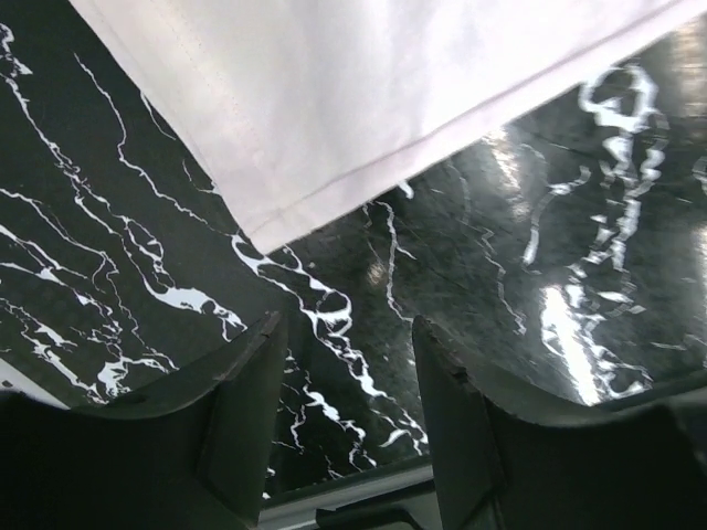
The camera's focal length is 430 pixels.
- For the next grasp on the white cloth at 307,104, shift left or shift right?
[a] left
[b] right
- a
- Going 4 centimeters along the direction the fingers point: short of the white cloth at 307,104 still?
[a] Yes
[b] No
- a
